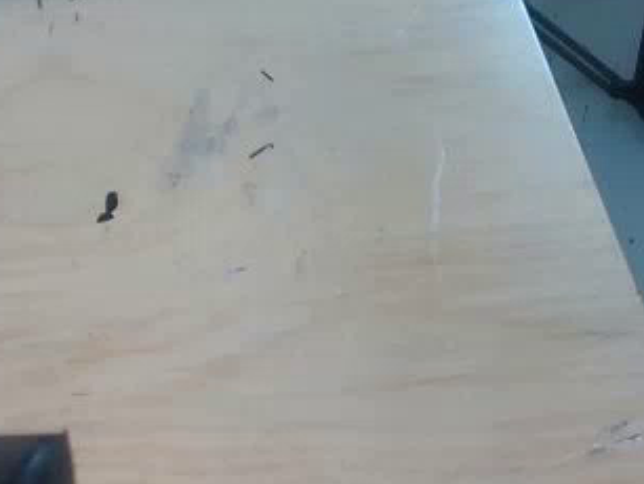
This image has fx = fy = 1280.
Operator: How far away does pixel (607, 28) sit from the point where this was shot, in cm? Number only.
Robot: 153.1
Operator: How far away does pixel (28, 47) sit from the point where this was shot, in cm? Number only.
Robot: 48.6
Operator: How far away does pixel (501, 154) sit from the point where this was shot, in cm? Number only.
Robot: 44.2
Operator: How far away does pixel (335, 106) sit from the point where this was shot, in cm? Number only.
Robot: 46.0
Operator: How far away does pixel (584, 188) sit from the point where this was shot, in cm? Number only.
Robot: 43.1
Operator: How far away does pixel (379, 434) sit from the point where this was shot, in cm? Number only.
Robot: 37.7
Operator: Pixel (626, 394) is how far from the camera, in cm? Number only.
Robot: 38.1
